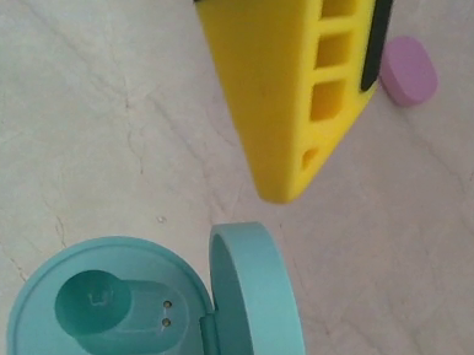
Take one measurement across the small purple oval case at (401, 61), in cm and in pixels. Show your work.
True size ~ 6.0 cm
Opposite edges: (391, 38), (420, 103)
Size in the image = sqrt((420 - 391)**2 + (103 - 38)**2) = 71 px
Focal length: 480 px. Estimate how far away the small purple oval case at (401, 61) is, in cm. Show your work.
Depth = focal length * true size / size in the image = 480 * 6.0 / 71 = 40.6 cm
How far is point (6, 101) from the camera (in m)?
0.336
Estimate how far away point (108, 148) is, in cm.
35.4
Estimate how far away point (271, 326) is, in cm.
7.2
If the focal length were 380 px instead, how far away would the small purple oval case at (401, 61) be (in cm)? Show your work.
Depth = focal length * true size / size in the image = 380 * 6.0 / 71 = 32.1 cm
